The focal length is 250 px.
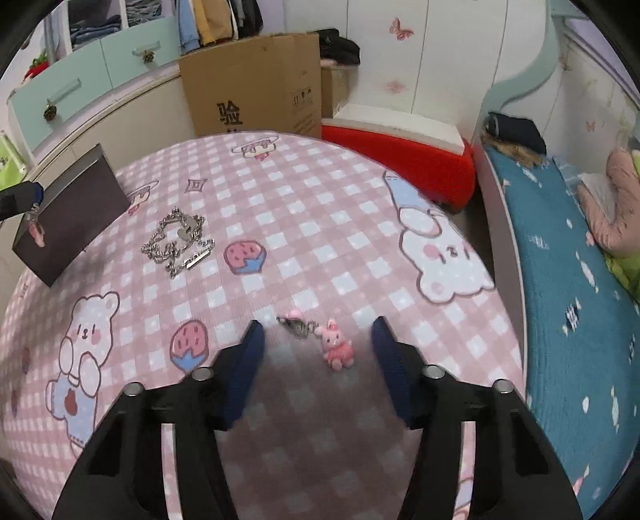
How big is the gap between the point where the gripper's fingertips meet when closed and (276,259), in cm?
5.4

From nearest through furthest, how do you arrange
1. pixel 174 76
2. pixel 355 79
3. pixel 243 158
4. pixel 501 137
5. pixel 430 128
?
1. pixel 243 158
2. pixel 174 76
3. pixel 501 137
4. pixel 430 128
5. pixel 355 79

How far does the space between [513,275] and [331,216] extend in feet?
2.112

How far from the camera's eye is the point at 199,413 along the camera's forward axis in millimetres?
56

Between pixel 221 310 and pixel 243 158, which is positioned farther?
pixel 243 158

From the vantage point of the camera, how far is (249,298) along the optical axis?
138mm

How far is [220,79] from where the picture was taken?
609 mm

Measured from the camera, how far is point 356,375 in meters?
0.111

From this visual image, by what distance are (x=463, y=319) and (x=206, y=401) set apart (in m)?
0.135

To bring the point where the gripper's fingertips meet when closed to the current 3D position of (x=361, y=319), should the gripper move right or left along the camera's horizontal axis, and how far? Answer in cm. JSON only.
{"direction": "right", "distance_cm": 2.3}

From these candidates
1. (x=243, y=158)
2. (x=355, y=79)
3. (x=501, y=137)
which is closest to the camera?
(x=243, y=158)

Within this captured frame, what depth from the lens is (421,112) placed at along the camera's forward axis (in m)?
1.083

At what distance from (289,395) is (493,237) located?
90.2 cm

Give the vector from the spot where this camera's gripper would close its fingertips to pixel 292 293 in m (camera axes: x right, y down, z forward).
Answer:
(-0.014, -0.022, 0.010)

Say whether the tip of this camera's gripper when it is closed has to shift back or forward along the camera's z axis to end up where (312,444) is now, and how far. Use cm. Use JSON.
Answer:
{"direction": "back", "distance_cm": 3.7}

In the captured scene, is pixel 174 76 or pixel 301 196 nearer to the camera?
pixel 301 196

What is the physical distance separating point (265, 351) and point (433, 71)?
1430 mm

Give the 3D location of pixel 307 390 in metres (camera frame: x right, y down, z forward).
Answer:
(-0.004, 0.059, 0.108)

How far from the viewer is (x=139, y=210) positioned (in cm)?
19.5

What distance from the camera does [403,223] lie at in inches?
6.60

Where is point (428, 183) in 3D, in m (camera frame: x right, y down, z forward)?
(0.545, -0.402, 1.064)

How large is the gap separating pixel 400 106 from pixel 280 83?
83.9 cm

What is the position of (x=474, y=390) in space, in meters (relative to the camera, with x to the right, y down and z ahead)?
(0.054, 0.042, 0.063)

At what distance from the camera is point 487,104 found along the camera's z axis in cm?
83.9

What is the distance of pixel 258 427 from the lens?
9.7 centimetres

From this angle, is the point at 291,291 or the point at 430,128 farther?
the point at 430,128

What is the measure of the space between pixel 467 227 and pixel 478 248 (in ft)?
0.459
